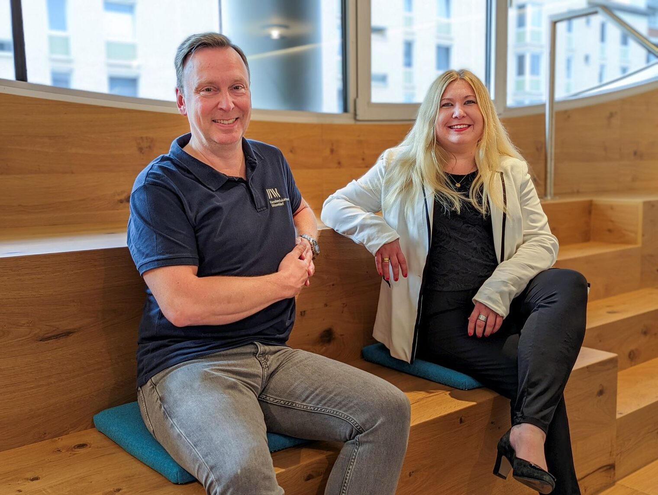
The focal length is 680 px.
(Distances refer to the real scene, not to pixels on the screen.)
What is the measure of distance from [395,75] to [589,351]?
1831mm

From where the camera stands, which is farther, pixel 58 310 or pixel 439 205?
pixel 439 205

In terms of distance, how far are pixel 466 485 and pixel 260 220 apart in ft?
3.05

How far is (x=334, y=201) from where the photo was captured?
7.06ft

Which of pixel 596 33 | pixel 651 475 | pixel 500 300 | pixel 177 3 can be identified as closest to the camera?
pixel 500 300

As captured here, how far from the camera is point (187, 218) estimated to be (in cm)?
150

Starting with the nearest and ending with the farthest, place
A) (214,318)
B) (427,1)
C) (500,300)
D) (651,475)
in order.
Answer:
1. (214,318)
2. (500,300)
3. (651,475)
4. (427,1)

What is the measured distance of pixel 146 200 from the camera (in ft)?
4.83

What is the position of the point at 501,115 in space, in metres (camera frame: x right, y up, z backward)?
(0.98, 0.75, -3.82)

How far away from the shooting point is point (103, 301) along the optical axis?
5.56 feet

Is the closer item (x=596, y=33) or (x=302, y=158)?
(x=302, y=158)

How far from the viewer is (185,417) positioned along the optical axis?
1.36 m

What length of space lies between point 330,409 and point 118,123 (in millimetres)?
1500

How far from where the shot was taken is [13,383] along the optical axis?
1562mm

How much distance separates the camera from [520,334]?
6.02 ft

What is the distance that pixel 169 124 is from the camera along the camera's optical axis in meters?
2.61

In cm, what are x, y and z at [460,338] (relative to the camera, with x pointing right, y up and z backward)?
(38, -26, -196)

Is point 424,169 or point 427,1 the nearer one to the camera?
point 424,169

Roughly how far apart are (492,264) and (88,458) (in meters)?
1.21

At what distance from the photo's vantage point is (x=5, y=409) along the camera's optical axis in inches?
61.2

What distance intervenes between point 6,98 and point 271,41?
130 cm

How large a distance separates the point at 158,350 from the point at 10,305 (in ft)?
1.18

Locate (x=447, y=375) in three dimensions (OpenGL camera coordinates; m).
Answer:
(0.34, -0.37, -1.96)
